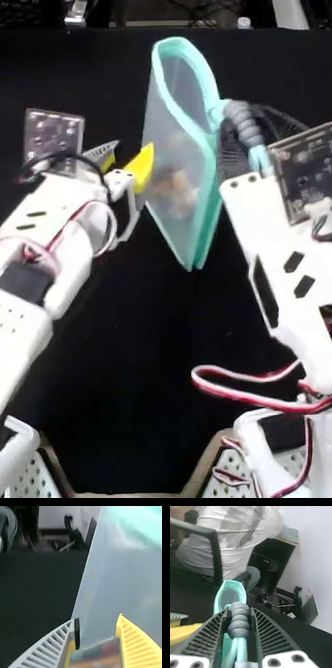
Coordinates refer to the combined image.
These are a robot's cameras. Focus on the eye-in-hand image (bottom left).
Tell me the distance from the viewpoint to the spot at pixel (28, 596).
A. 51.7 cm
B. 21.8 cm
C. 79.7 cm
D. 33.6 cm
D
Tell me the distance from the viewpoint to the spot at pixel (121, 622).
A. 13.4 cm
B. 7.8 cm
A
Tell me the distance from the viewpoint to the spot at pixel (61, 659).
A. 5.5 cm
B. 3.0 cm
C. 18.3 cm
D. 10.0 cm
D
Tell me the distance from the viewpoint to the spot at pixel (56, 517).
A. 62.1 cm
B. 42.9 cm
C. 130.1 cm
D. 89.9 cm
C
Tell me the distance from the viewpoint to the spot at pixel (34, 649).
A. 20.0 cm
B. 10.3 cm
B
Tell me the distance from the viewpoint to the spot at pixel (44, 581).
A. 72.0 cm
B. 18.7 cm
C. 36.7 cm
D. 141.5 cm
C
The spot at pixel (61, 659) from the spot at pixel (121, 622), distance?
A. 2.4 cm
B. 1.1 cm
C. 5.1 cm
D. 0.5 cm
C
